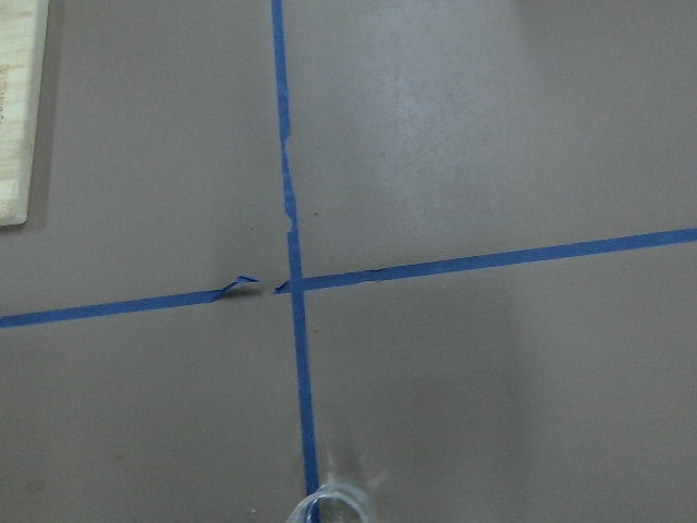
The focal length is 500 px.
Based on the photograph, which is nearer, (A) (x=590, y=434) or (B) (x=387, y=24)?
(A) (x=590, y=434)

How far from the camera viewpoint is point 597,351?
364 millimetres

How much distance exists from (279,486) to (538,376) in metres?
0.20

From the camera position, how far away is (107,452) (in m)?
0.39

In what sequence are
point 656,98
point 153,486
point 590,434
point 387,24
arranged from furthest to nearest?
point 387,24
point 656,98
point 153,486
point 590,434

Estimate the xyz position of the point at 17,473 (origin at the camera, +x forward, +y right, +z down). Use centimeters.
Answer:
(39.2, -26.0, 16.7)

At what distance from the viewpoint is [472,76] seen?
1.402 feet

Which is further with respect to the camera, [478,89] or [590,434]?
[478,89]

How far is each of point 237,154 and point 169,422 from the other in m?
0.23

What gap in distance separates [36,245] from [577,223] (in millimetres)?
451

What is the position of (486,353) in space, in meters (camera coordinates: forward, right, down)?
(0.372, 0.101, 0.069)

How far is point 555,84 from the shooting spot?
1.368ft

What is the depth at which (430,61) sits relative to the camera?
0.43 m

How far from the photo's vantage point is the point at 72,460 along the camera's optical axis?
0.39 m

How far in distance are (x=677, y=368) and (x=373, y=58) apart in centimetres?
34.2

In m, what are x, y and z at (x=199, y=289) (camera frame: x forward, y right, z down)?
(0.410, -0.122, 0.024)

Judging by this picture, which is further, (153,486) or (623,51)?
(623,51)

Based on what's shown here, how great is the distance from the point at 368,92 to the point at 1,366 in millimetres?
384

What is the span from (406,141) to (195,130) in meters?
0.19

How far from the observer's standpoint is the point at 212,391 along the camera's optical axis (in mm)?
388

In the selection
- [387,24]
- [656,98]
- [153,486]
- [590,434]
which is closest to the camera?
[590,434]

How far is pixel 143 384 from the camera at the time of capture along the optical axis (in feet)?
1.30

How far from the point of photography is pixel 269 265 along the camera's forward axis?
408 millimetres
